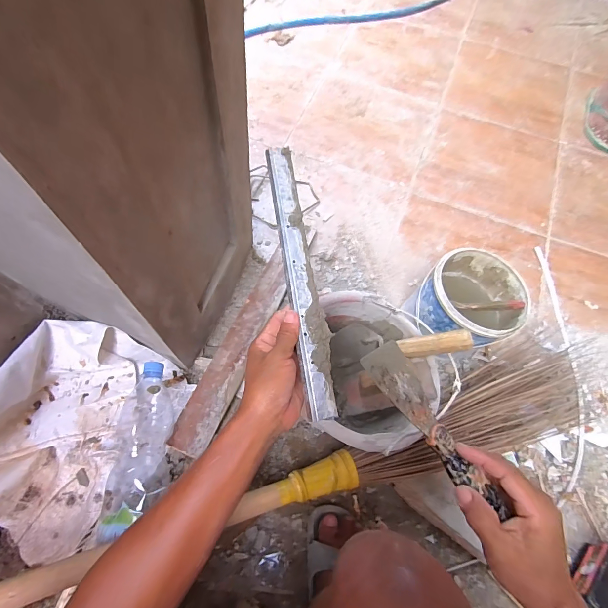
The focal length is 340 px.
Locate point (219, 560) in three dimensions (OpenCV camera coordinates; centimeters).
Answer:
(-13.7, 41.2, 50.8)

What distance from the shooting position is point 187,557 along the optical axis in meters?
0.271

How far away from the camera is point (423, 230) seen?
0.917m

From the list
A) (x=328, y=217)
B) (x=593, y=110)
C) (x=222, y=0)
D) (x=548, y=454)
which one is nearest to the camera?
(x=222, y=0)

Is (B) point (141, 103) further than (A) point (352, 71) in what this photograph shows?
No

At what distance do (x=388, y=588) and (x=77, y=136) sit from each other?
1.193 ft

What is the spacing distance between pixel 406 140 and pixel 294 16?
662mm

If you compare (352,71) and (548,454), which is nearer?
(548,454)

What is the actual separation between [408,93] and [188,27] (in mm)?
993

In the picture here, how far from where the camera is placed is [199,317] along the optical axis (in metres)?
0.610

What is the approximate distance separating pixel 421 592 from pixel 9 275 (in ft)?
2.075

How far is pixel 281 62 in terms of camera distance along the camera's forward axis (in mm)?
1143

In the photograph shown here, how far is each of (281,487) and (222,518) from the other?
0.203 meters

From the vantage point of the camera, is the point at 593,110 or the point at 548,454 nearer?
the point at 548,454

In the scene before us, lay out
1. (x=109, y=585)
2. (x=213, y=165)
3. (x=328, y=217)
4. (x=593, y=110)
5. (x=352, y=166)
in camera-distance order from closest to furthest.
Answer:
(x=109, y=585) → (x=213, y=165) → (x=328, y=217) → (x=352, y=166) → (x=593, y=110)

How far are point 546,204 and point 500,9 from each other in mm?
847

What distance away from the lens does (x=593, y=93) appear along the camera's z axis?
3.704 feet

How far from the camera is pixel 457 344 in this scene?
0.513 metres

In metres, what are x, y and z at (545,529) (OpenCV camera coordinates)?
(0.192, 0.181, 0.271)

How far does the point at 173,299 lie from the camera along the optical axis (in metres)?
0.473

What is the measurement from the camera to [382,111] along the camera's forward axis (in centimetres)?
109.3

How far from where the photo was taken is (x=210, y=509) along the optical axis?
0.937ft

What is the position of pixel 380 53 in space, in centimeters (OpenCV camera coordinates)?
(25.0, -83.7, 119.0)
